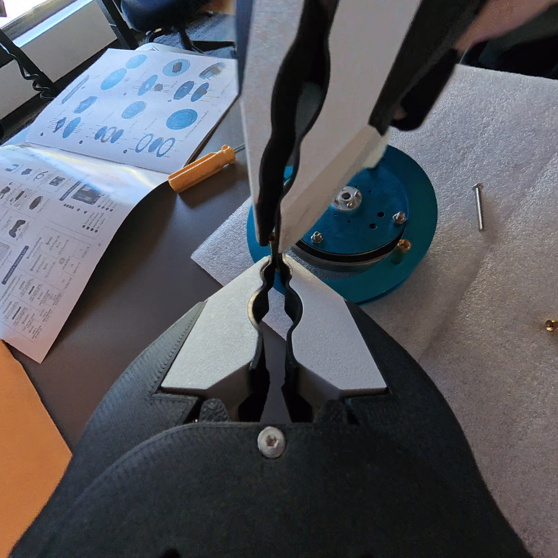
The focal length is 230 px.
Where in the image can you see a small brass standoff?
[274, 241]

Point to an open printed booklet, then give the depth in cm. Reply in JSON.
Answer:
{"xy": [121, 106], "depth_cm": 31.9}

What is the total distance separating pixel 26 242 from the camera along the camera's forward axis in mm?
228

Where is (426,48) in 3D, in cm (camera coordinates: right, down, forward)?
(4.1, -6.4, 6.5)

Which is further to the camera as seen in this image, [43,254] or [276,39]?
[43,254]

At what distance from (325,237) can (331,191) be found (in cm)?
5.4

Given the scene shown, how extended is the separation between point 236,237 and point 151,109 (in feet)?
0.834

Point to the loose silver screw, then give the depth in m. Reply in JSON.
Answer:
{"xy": [478, 207], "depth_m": 0.157}

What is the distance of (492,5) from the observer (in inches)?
3.41

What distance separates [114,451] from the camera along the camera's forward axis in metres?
0.052

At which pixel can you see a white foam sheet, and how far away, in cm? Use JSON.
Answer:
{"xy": [482, 362], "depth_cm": 12.5}

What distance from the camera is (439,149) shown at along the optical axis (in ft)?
0.617

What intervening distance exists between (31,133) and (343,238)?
0.472 metres

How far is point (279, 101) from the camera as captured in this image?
9.6 centimetres

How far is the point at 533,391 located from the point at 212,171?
277 mm

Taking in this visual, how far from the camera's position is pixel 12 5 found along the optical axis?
1.905 metres

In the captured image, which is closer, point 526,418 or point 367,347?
point 367,347

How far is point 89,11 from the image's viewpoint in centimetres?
202.0

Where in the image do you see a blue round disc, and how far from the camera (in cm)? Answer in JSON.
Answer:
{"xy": [414, 261], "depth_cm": 13.1}

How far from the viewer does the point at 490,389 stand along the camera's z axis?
120 mm

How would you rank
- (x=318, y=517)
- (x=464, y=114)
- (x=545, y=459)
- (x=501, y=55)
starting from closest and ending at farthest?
(x=318, y=517) < (x=545, y=459) < (x=464, y=114) < (x=501, y=55)

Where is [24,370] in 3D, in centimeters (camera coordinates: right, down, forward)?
(-19.9, 7.2, 18.3)

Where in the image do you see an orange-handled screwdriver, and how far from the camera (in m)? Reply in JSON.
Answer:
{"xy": [201, 173], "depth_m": 0.228}
